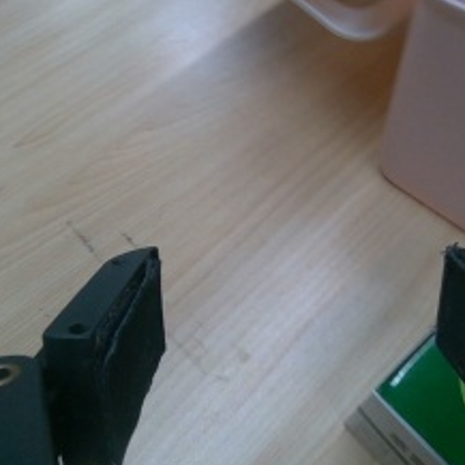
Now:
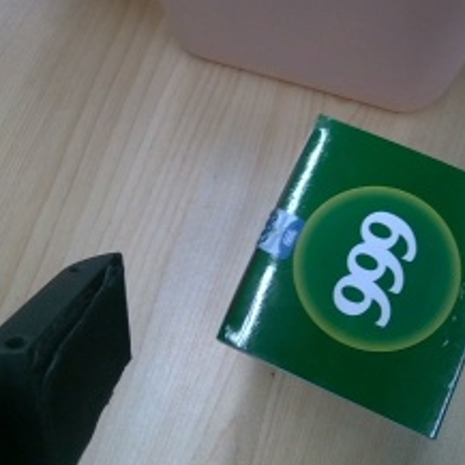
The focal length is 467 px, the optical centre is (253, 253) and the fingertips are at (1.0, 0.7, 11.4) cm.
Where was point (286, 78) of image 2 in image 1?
[459, 223]
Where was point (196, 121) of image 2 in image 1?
[370, 228]
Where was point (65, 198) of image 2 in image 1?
[239, 243]
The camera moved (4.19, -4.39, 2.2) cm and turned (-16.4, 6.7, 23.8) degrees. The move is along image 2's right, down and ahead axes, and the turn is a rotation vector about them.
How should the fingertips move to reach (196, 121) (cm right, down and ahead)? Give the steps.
Same point in image 1: (370, 228)
Lens distortion: small
Without the rotation = (370, 228) rotated by (16.4, -6.7, -23.8) degrees = (271, 56)
Disparity in x = 271 - 196 = 75 px
Pixels from centre = 271 - 253 = 18 px
Depth = (focal length × move right - pixels from centre × move ahead) / disparity = (467 × 4.19 - 18 × 2.2) / 75 = (1956.73 - 39.6) / 75 = 1917.13 / 75 = 25.6 cm
Right of the camera = (x - centre x) × depth / focal length = (196 - 253) × 25.6 / 467 = -3.1 cm
Down from the camera = (y - centre y) × depth / focal length = (121 - 253) × 25.6 / 467 = -7.2 cm
From the fingertips = (right, down, depth) - fingertips = (-3.1, -7.2, 25.6) - (1.0, 0.7, 11.4) = (-4.1, -7.9, 14.2) cm
Is that point where the fingertips would close? no
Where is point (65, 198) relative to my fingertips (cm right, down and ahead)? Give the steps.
Same point in image 1: (239, 243)
Lens distortion: small
Without the rotation = (239, 243) rotated by (16.4, -6.7, -23.8) degrees = (152, 126)
Disparity in x = 152 - 65 = 87 px
Pixels from centre = 152 - 253 = -101 px
Depth = (focal length × move right - pixels from centre × move ahead) / disparity = (467 × 4.19 - (-101) × 2.2) / 87 = (1956.73 - (-222.2)) / 87 = 2178.93 / 87 = 25.0 cm
Right of the camera = (x - centre x) × depth / focal length = (65 - 253) × 25.0 / 467 = -10.1 cm
Down from the camera = (y - centre y) × depth / focal length = (198 - 253) × 25.0 / 467 = -2.9 cm
From the fingertips = (right, down, depth) - fingertips = (-10.1, -2.9, 25.0) - (1.0, 0.7, 11.4) = (-11.1, -3.6, 13.6) cm
Is that point where the fingertips would close? no
